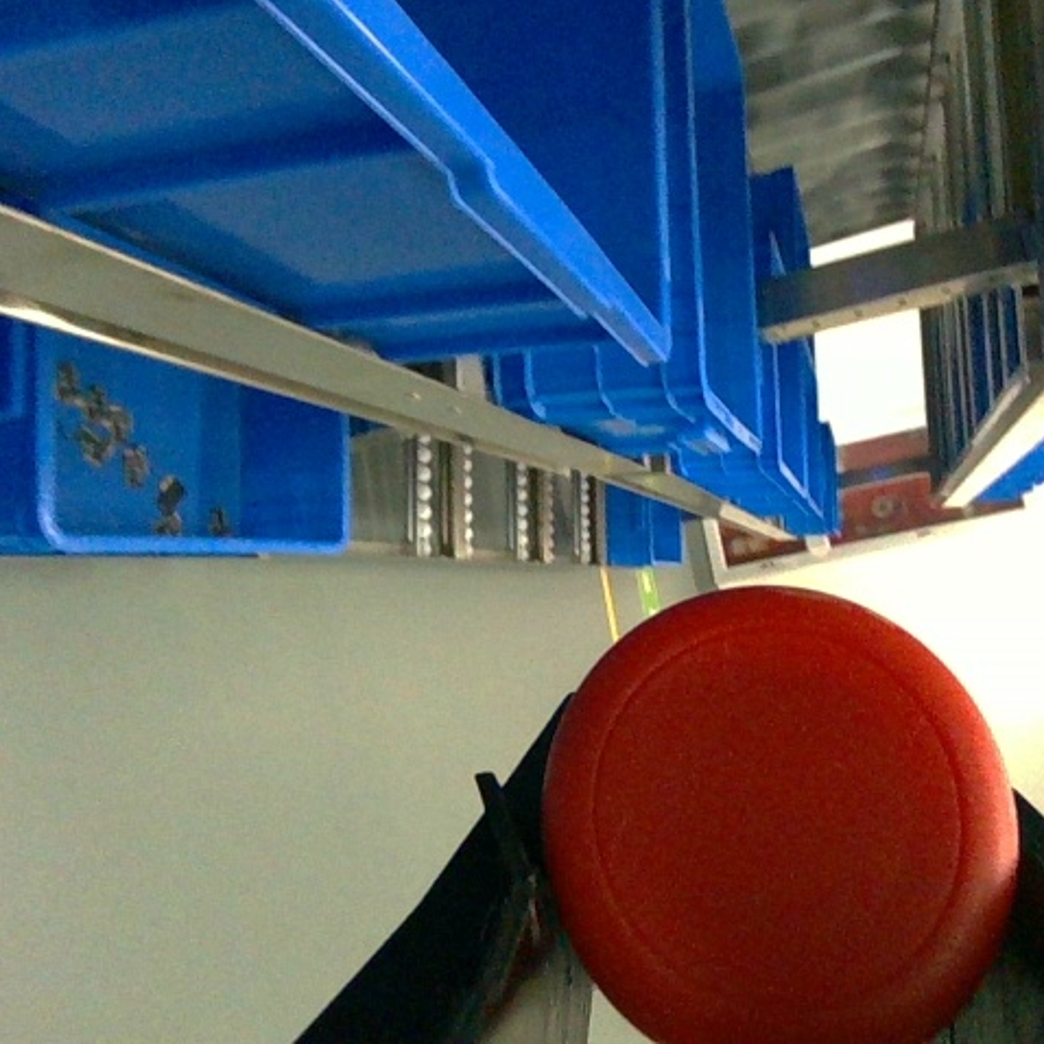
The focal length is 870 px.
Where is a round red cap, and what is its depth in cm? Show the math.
Position in the image: (785, 815)
Opposite edges: (542, 814), (1016, 814)
Apparent size = 1016 - 542 = 474 px
Real size ≈ 4.1 cm
Distance from the camera = focal length × real size / apparent size = 870 × 4.1 / 474 = 7.5 cm
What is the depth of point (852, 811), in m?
0.07
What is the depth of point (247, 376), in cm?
45.9
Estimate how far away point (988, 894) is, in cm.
7.0
